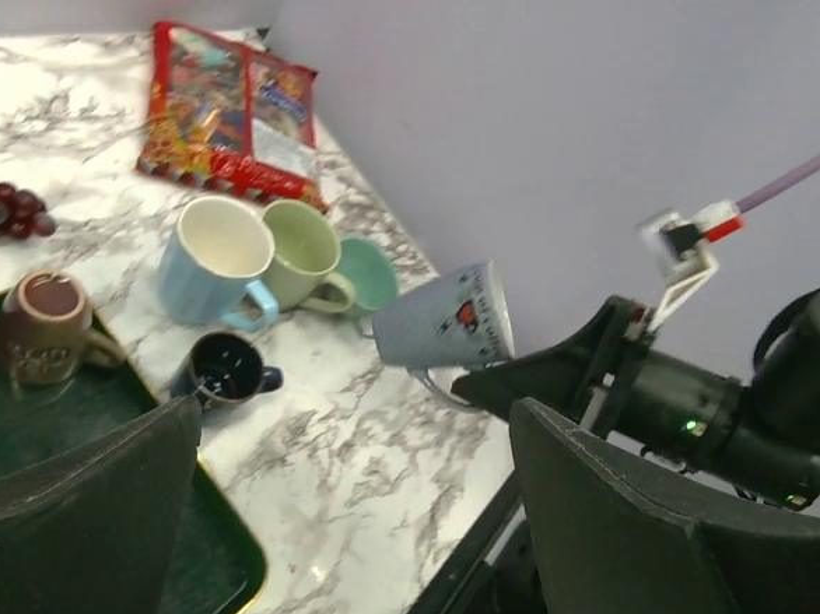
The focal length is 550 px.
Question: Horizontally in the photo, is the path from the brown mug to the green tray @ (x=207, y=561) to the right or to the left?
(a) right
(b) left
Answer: a

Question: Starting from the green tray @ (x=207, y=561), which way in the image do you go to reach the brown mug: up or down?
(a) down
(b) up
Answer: b

